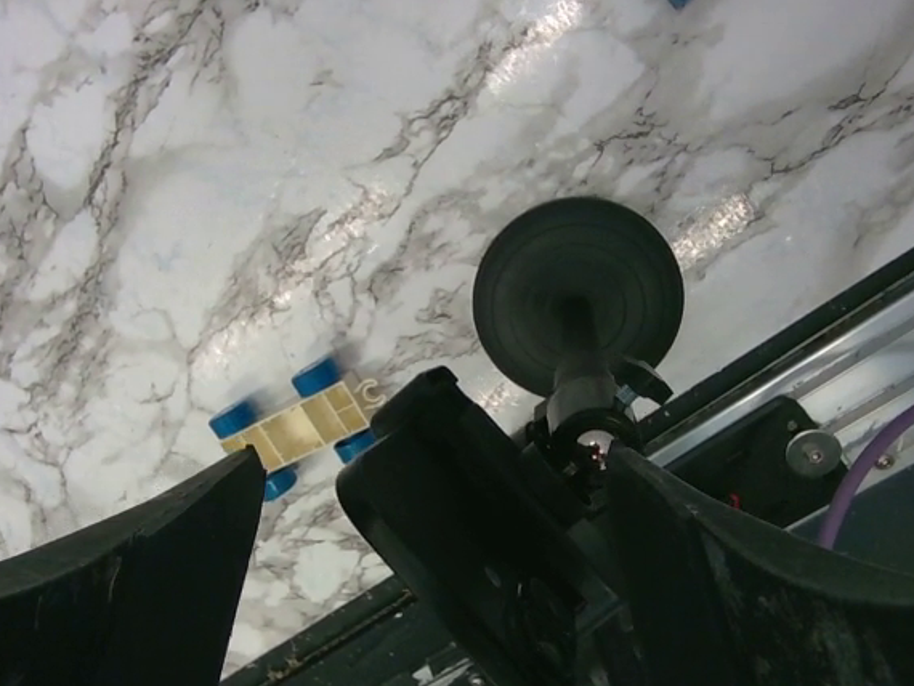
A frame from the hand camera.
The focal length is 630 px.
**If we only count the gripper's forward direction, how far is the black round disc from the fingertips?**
About 7.1 inches along the axis.

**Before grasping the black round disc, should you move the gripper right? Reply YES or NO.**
YES

